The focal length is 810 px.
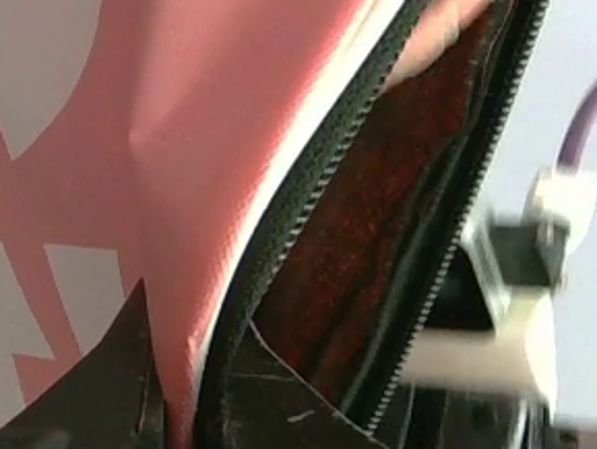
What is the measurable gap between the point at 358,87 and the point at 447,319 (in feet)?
0.627

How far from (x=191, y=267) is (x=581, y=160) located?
2.247 ft

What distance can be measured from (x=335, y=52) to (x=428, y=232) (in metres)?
0.056

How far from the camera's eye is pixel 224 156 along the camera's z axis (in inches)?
3.61

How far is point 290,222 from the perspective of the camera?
92 mm

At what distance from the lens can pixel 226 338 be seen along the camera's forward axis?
9.2 centimetres

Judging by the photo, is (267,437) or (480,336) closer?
(267,437)

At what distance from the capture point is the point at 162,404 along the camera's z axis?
9.0cm

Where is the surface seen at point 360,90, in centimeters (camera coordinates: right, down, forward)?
(0.7, -1.5, 9.1)

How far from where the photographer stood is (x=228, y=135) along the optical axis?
0.092 meters

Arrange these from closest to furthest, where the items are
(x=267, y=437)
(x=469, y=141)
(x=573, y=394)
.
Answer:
(x=267, y=437), (x=469, y=141), (x=573, y=394)

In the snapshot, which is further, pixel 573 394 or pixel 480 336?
pixel 573 394

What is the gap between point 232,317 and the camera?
0.091 metres

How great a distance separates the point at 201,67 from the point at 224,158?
0.040ft

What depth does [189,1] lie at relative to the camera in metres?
0.096

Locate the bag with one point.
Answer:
(133, 7)

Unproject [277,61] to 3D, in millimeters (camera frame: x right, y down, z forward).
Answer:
(-2, -18, 91)

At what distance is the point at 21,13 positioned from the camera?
16.0cm
